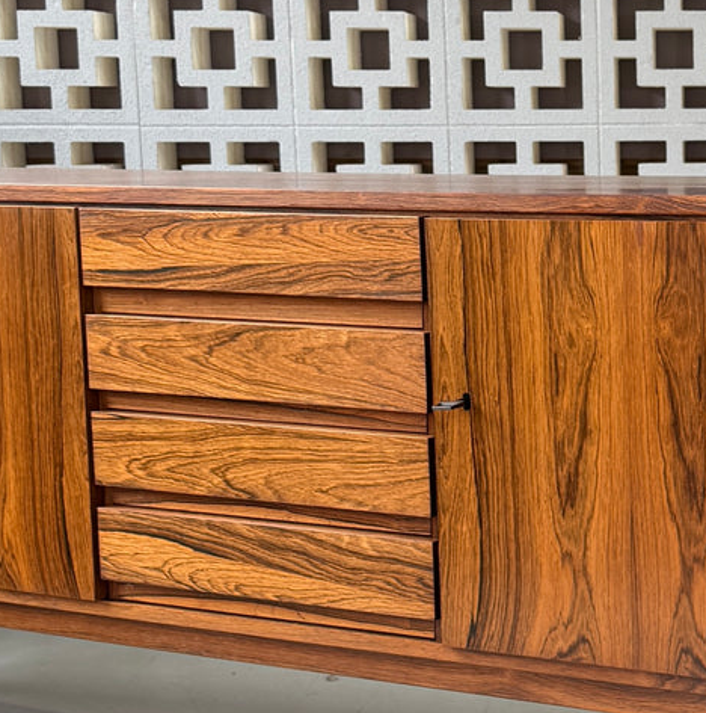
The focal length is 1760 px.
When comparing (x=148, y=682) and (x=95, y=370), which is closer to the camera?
(x=95, y=370)

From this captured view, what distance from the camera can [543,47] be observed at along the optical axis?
12.2 ft

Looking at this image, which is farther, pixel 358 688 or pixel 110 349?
pixel 358 688

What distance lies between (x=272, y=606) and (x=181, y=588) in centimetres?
14

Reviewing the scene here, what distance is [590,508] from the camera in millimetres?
2000

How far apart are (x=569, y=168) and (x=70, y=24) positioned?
1121 mm

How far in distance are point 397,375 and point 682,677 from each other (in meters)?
0.48

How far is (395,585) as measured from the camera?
213 centimetres

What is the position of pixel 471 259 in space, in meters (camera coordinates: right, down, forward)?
(0.14, -0.11, 2.03)

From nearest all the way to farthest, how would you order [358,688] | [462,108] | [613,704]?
[613,704] → [358,688] → [462,108]

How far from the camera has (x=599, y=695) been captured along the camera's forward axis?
2.04 m

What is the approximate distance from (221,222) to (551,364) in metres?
0.46

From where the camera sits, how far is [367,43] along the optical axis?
3.96 metres

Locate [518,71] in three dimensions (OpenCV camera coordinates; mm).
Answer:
(347, -595, 3744)

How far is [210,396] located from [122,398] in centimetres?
15

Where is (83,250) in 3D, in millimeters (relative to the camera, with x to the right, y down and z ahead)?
(-345, -136, 2294)

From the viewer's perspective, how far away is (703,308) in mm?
1891

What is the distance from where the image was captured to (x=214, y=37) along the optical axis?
4.01m

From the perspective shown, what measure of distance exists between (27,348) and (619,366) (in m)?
0.83

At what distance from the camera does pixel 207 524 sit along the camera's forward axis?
2.26 metres

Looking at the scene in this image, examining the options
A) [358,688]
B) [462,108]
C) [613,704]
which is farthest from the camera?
[462,108]

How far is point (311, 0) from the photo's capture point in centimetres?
383

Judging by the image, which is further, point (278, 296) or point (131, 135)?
point (131, 135)
